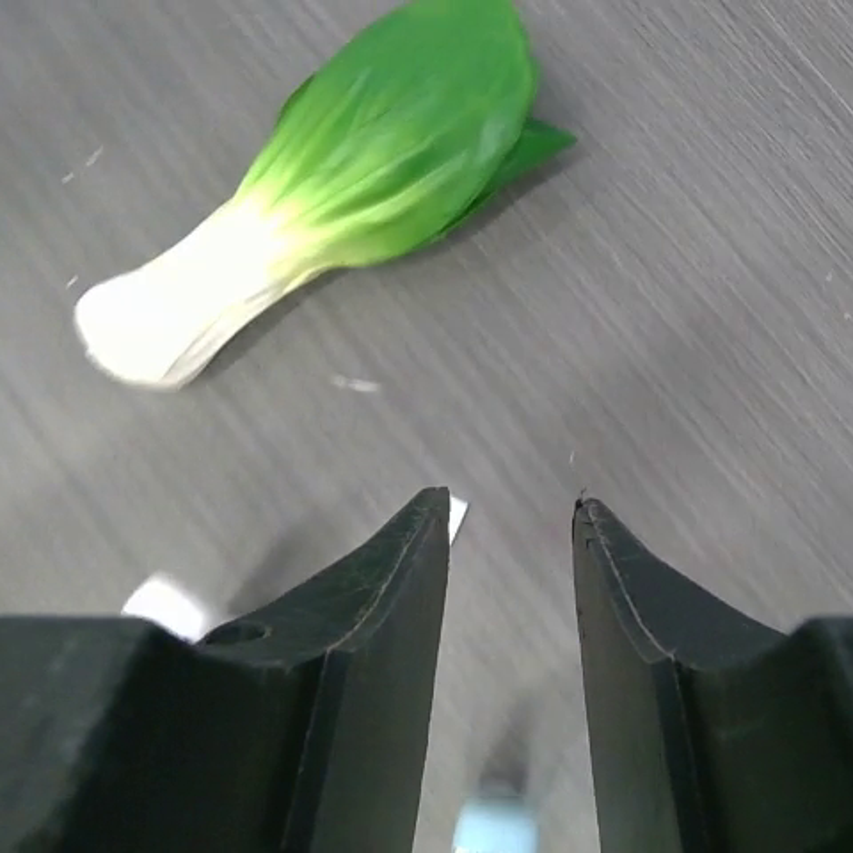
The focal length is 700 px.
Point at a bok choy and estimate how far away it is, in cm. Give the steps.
Pixel: (409, 128)
Endpoints: (89, 358), (527, 44)
Size in the image = √((527 - 89)² + (358 - 44)²) = 539 px
Physical size ≈ 23.1 cm
Distance = focal length × physical size / size in the image = 700 × 23.1 / 539 = 30.0 cm
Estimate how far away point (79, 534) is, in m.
0.345
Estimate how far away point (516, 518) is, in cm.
34.0
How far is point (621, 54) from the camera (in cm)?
35.9
